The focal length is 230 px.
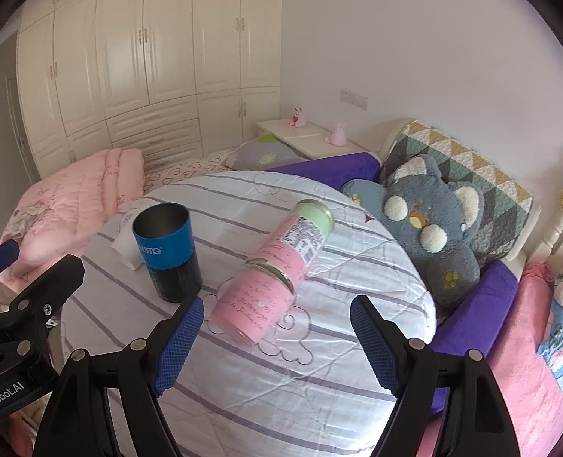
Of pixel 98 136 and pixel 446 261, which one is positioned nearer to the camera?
pixel 446 261

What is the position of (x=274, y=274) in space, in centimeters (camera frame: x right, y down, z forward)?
(-0.6, 4.5, 22.6)

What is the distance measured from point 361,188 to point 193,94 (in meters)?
1.585

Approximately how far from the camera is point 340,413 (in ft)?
0.535

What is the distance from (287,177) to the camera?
0.488m

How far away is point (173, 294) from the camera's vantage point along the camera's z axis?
0.794 feet

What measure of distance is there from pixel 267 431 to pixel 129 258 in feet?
0.880

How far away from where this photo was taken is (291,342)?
0.743 ft

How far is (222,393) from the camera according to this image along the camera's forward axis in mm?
177

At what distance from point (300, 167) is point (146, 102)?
4.945 ft

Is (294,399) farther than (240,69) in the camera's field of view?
No

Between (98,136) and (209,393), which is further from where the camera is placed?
(98,136)

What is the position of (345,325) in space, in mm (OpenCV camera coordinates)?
(74, 110, 241)

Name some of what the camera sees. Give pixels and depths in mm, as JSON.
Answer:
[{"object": "white cup", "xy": [125, 244], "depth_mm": 262}, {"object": "pink bottle", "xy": [276, 270], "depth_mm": 230}]

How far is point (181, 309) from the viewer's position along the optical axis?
0.304 ft

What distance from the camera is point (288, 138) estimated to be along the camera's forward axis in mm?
1411

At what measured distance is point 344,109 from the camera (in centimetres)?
133.8

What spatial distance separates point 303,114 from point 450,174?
3.915 feet
